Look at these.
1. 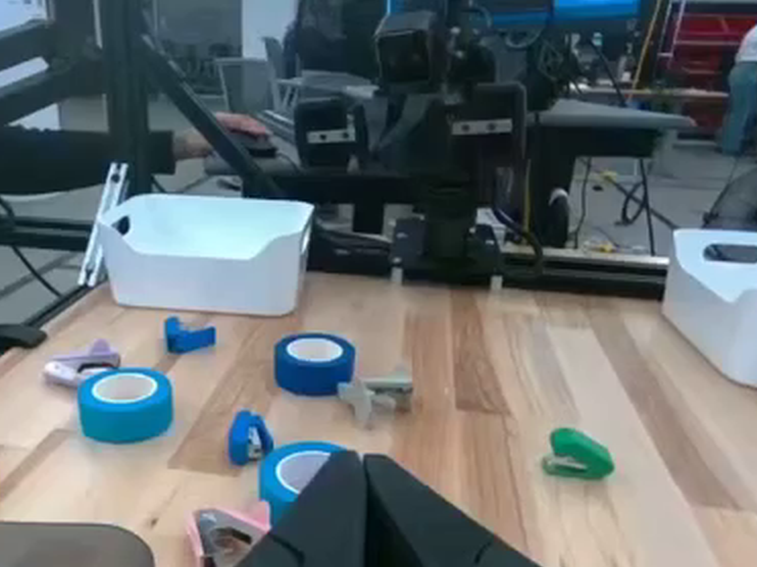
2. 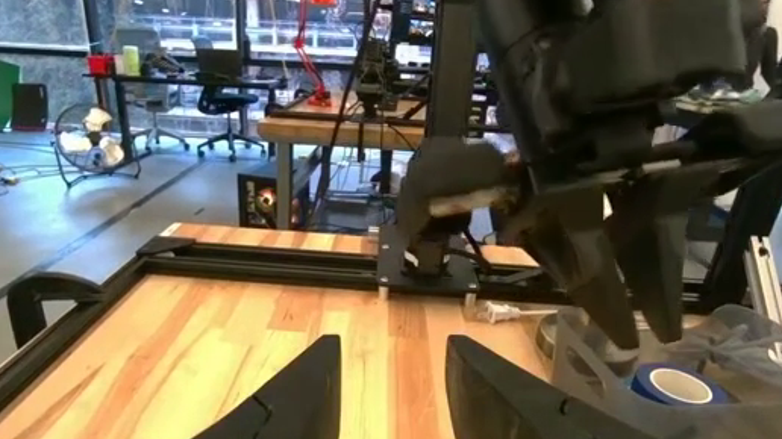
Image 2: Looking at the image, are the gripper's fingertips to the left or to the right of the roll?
left
